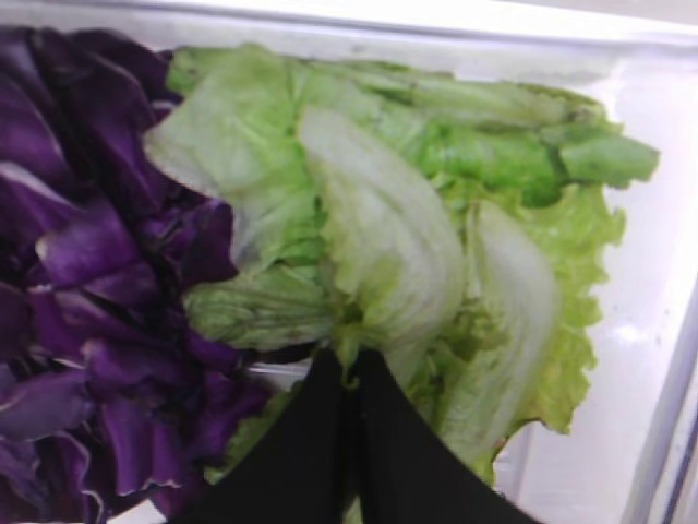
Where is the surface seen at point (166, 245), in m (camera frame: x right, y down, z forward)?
(-0.041, 0.000, 0.118)

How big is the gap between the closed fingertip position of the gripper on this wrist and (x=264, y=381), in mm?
30

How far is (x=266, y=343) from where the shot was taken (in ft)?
0.404

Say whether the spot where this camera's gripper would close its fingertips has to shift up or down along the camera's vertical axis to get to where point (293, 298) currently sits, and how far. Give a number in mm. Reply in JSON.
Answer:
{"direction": "up", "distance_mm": 21}

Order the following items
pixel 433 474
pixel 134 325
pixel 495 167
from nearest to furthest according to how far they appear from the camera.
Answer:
pixel 433 474, pixel 495 167, pixel 134 325

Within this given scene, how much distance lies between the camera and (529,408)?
119 mm

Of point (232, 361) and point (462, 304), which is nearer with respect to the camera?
point (462, 304)

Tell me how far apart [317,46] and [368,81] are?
0.039 feet

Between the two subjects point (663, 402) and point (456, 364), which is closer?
point (456, 364)

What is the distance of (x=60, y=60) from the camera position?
0.322 feet

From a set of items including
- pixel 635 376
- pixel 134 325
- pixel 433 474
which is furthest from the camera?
pixel 635 376

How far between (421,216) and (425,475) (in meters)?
0.046

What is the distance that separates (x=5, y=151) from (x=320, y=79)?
59 mm

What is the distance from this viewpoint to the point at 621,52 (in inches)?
4.76

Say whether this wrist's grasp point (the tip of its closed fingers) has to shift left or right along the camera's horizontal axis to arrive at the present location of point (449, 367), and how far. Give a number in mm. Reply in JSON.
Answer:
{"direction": "right", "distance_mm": 22}

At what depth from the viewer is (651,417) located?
0.144 m

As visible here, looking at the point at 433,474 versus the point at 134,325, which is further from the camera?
the point at 134,325

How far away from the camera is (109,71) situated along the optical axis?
0.101m

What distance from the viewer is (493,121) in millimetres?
102

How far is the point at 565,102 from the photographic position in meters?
0.108

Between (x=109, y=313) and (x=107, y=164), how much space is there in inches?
1.29

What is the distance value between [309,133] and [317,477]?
58 mm

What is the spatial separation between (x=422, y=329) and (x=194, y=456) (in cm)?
7.0

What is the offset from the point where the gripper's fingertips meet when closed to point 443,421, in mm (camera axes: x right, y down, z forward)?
(21, 6, 0)

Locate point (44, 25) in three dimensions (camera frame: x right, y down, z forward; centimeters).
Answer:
(-5.5, -3.9, 9.6)

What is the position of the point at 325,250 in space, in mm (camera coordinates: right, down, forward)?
(-5, 1, 107)

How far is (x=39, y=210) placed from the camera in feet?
0.334
